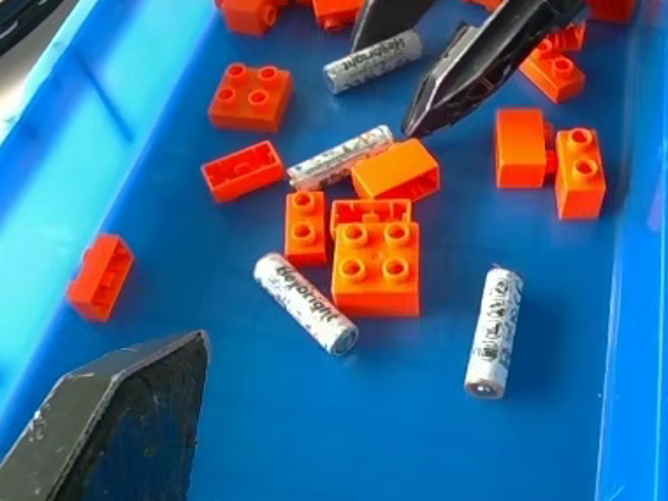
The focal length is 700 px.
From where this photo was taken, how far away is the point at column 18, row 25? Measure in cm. 38.6cm.
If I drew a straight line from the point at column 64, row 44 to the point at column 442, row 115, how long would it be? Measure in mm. roughly 143mm
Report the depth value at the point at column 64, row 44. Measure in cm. 27.3cm.
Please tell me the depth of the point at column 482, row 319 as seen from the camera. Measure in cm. I'd say 23.1cm.
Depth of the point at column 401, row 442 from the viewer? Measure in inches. Maybe 8.7in.
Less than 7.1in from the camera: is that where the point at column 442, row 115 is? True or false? false
